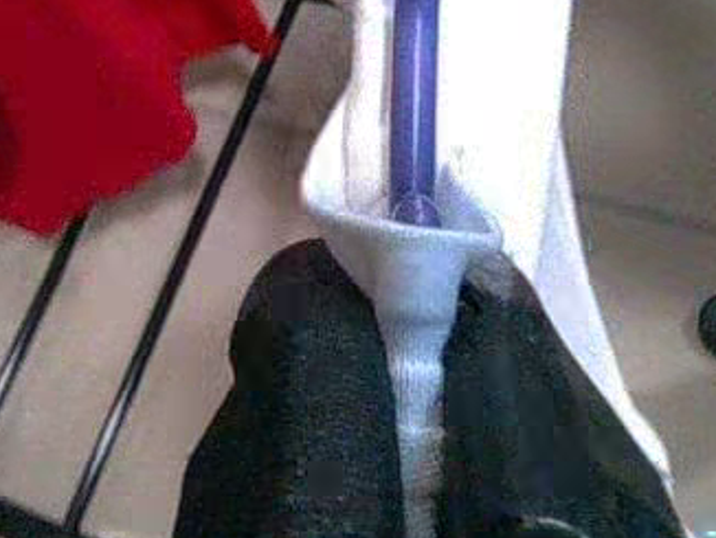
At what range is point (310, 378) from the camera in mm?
67

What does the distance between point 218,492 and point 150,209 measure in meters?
0.93

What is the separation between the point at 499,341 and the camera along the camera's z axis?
0.228ft

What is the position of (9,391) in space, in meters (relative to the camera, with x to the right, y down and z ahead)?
(-0.377, 0.133, 0.950)

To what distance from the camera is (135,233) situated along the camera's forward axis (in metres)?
0.96

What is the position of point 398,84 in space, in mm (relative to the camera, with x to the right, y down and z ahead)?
(4, -17, 82)

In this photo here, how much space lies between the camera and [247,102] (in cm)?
97.1

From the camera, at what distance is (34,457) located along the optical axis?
0.92 meters

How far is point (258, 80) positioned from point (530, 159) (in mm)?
912

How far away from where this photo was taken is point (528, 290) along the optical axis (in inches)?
3.03

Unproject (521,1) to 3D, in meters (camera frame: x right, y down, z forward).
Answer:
(0.018, -0.030, 0.100)

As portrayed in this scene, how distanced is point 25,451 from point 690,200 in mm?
713

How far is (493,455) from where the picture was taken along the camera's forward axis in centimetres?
6.2

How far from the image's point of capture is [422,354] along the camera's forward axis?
0.233 ft

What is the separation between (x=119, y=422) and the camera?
0.90 m
